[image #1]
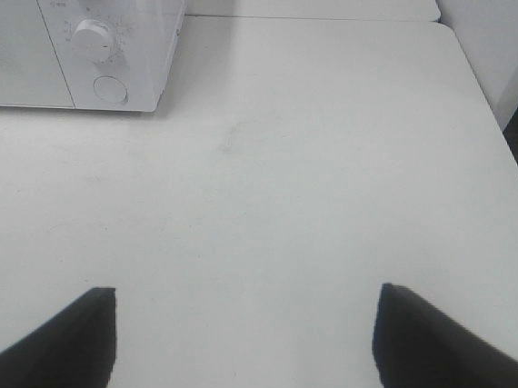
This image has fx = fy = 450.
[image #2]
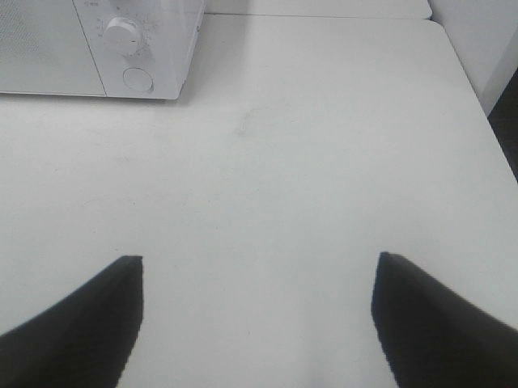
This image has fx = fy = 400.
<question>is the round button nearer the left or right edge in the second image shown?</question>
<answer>left</answer>
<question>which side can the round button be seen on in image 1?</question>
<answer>left</answer>
